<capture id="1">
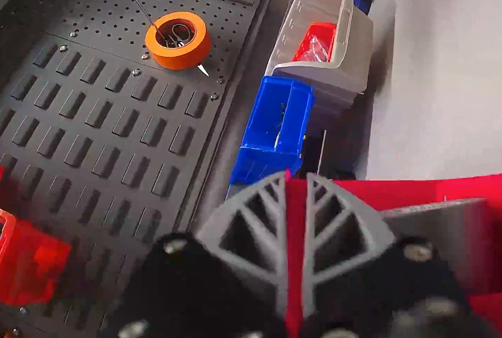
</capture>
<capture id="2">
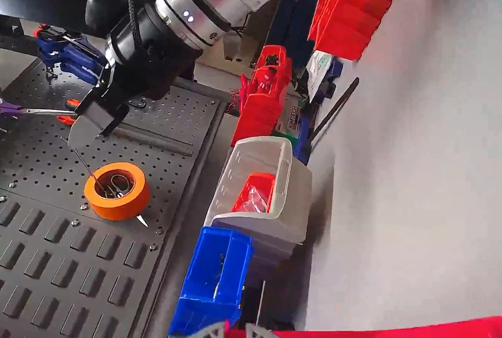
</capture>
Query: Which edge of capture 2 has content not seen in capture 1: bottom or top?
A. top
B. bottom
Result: A
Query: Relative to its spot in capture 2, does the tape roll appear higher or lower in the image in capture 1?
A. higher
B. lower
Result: A
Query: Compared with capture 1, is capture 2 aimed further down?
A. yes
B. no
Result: B
